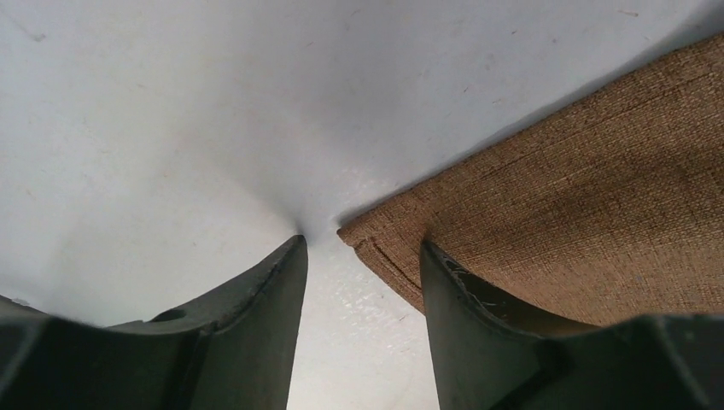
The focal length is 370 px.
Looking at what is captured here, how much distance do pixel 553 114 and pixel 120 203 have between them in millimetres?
160

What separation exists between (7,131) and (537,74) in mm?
175

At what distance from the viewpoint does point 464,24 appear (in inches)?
3.86

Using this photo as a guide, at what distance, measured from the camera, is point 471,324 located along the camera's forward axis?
8.0 centimetres

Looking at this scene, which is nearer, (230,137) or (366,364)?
(230,137)

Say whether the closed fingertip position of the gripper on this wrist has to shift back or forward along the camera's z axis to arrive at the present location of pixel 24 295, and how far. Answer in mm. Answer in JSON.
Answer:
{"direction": "forward", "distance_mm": 36}

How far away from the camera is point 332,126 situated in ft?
0.390

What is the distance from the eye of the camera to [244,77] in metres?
0.110

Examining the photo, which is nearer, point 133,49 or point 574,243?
point 133,49

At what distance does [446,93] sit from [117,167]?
0.119m

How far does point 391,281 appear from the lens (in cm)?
16.3

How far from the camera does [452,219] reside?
0.140 meters

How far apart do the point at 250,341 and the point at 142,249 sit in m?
0.104

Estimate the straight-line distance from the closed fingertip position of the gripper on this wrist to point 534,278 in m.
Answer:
0.072

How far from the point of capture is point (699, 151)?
0.373ft

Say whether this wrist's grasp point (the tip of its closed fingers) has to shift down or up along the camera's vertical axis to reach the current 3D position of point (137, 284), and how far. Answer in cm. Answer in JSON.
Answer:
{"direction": "down", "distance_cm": 2.0}

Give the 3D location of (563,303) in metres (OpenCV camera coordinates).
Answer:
(0.086, 0.042, 0.158)

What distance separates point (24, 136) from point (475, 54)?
0.499ft

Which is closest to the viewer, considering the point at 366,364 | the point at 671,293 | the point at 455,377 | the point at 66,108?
the point at 455,377

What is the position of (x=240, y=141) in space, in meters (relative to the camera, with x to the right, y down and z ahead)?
(-0.042, -0.022, 0.124)

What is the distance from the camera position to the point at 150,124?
0.397 ft

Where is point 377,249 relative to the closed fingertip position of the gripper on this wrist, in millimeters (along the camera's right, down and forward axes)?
(7, 0, 2)

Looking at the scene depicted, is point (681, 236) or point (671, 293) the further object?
point (671, 293)

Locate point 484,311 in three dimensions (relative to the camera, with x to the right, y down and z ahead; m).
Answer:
(0.026, 0.023, 0.079)

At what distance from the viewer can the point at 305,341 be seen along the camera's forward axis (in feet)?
0.658

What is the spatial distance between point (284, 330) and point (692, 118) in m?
0.142

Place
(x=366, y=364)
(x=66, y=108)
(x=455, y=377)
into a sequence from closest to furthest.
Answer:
(x=455, y=377) < (x=66, y=108) < (x=366, y=364)
